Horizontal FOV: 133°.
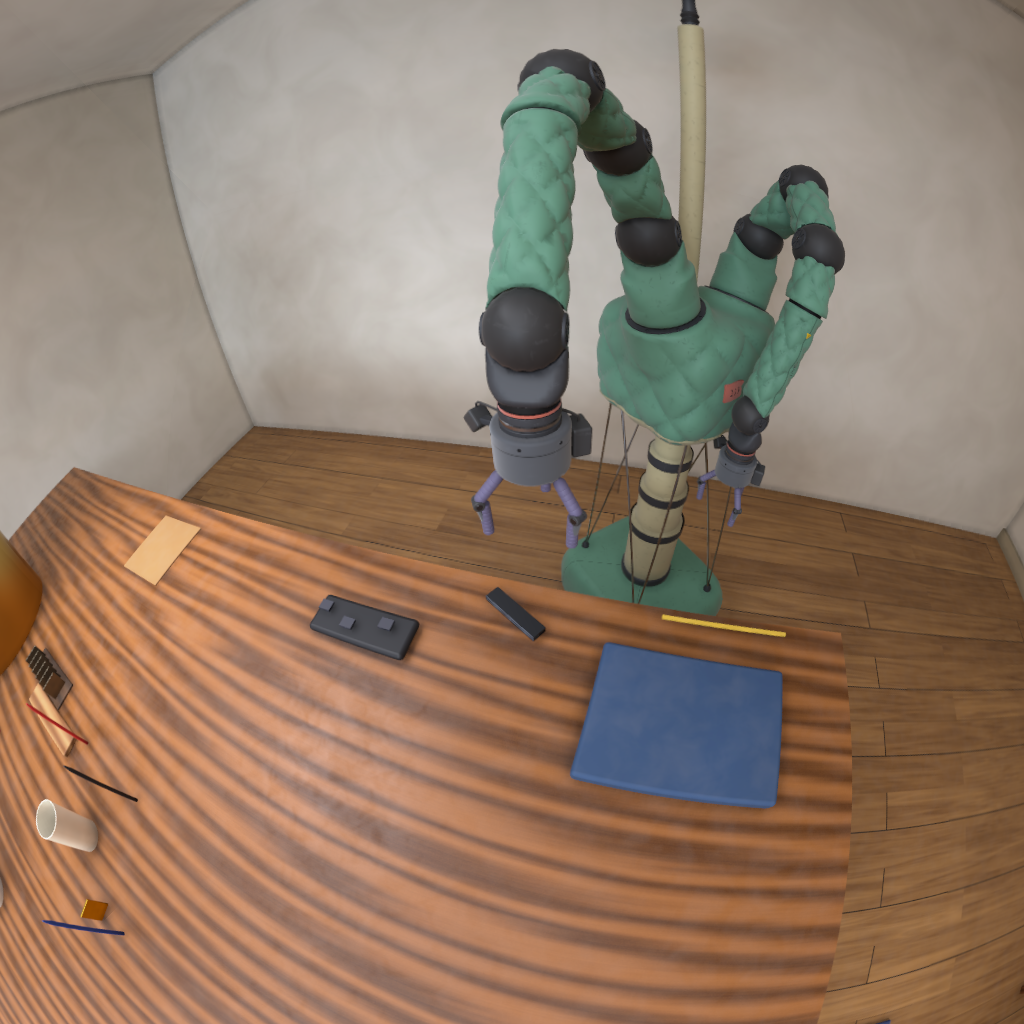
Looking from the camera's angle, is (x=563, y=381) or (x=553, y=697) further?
(x=553, y=697)

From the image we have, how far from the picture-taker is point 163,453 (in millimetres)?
2113

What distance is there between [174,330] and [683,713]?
3.060 metres

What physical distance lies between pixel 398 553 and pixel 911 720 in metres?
2.256

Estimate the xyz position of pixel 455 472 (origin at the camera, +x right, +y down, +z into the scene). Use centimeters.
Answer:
(-29.0, -20.2, 223.8)

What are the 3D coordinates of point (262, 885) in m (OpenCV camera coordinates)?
(-0.359, 0.538, 0.397)

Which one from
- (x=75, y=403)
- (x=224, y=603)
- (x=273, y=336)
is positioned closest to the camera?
(x=224, y=603)

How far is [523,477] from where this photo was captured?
0.435 m

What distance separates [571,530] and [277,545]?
0.719 m

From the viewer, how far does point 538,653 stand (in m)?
0.676

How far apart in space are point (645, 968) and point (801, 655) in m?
0.547

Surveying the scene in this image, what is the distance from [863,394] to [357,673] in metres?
2.136

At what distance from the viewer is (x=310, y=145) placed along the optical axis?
4.479ft

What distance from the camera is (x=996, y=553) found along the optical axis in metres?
1.460

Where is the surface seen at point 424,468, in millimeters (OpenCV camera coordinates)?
(-461, -229, 2282)

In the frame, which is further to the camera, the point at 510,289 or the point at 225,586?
the point at 225,586

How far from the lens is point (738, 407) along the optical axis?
2.396 feet

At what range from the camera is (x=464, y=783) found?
0.531m

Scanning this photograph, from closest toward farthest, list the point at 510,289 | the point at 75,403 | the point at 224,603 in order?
the point at 510,289, the point at 224,603, the point at 75,403

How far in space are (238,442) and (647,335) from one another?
116.29 inches

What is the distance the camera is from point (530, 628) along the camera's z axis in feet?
2.287

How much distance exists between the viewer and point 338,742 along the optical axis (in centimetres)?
57.6

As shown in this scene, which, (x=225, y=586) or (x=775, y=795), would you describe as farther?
(x=225, y=586)
